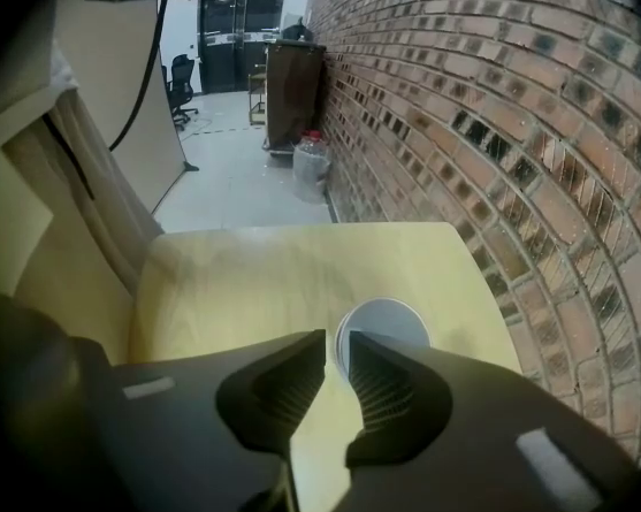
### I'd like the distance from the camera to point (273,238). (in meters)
approximately 0.260 meters

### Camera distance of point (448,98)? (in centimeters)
approximately 26.0 centimeters

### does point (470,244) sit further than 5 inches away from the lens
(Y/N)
Y

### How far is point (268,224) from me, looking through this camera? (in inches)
approximately 47.7 inches

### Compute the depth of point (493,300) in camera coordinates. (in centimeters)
approximately 25.3 centimeters

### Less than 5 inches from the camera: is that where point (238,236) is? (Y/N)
N

